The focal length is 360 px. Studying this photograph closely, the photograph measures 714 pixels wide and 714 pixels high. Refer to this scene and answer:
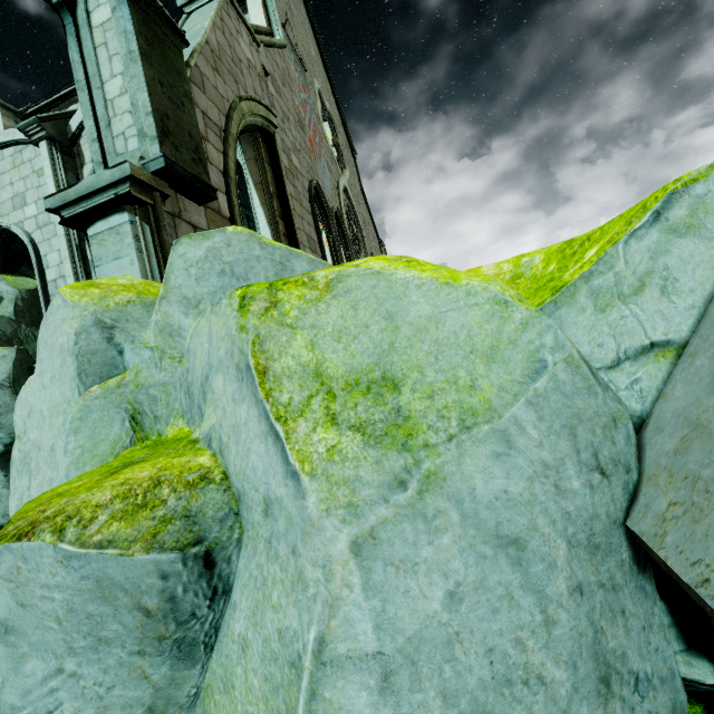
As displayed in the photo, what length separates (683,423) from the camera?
4.04 feet

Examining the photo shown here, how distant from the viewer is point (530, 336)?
4.21ft

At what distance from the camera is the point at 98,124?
4.20 m

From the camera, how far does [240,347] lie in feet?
5.03

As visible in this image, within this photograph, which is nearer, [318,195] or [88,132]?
[88,132]

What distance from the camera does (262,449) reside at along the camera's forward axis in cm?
133

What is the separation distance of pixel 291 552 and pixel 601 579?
1048 millimetres

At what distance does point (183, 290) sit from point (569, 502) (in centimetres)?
318

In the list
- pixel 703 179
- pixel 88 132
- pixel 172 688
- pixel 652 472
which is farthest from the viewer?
pixel 88 132

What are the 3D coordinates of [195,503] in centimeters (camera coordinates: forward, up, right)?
(143, -59, -65)

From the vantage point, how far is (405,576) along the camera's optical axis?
3.40 feet

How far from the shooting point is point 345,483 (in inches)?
42.9

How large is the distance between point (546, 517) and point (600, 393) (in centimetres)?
47

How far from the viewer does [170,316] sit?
3.11 meters

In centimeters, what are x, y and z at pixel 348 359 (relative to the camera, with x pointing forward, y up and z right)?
(147, -1, -3)

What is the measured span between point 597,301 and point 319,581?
1.58m

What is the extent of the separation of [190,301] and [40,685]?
2.51m

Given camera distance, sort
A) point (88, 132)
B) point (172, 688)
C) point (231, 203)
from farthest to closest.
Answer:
1. point (231, 203)
2. point (88, 132)
3. point (172, 688)

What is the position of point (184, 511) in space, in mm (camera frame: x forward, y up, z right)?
(1398, -605, -675)

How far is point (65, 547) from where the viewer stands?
1.24 m

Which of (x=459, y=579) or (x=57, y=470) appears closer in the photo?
(x=459, y=579)

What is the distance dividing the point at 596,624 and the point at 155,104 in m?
5.62
